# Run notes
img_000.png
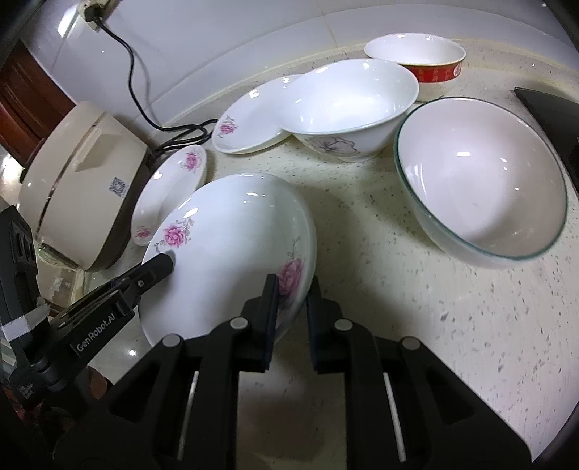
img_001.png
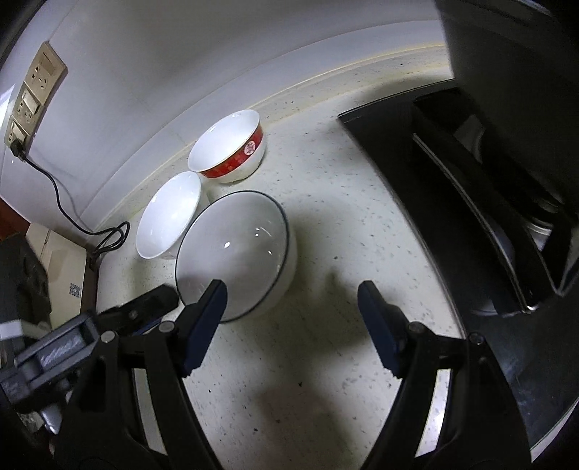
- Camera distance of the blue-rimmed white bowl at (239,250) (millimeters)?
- Approximately 208 millimetres
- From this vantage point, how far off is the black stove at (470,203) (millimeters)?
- Approximately 139 millimetres
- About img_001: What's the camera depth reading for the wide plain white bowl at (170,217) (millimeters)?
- Approximately 263 millimetres
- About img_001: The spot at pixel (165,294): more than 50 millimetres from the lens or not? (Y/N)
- Y
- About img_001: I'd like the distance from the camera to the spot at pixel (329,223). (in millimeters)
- Approximately 198 millimetres
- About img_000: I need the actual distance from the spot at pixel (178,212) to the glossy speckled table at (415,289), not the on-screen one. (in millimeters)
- Approximately 188 millimetres
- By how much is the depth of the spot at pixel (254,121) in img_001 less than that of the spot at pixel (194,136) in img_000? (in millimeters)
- 85 millimetres
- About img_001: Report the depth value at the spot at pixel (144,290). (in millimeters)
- Approximately 256 millimetres
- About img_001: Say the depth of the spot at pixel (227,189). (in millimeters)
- Approximately 279 millimetres
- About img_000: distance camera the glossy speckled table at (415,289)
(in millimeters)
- Approximately 112 millimetres
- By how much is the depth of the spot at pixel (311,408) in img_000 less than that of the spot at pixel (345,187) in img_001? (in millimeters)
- 109 millimetres
